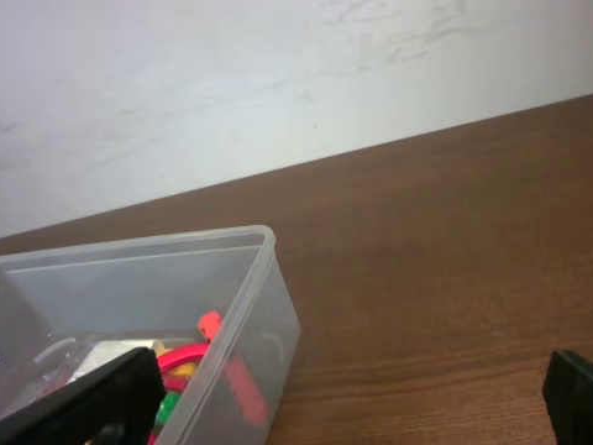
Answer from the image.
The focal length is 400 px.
**Question:** Where does the container near <57, 302> sit, left or right, with respect to the gripper?
**Answer:** Left.

**Question:** From the camera, how far is the container near <57, 302> in inches?
**Answer:** 15.3 inches.

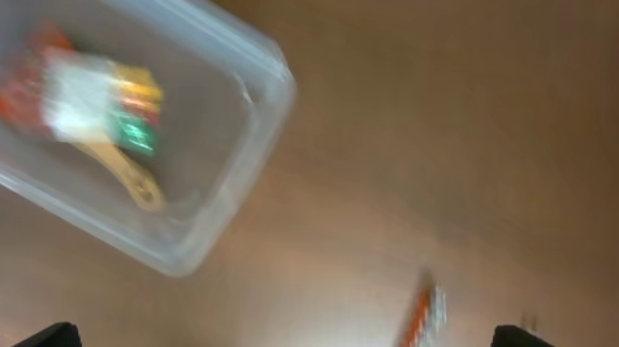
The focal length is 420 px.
**Question:** Where does the container near <118, 7> sit, left or right, with respect to the gripper?
**Answer:** Left.

**Question:** From the camera, how far is the wooden handle near <135, 178> in inches?
**Answer:** 15.9 inches.

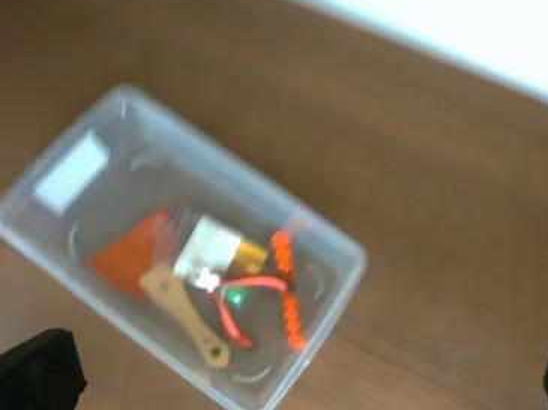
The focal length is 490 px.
**Question:** Where does the orange socket holder near <280, 239> sit, left or right, with respect to the gripper?
**Answer:** Left.

**Question:** From the camera, how far is the orange socket holder near <280, 239> in inches?
**Answer:** 21.3 inches.

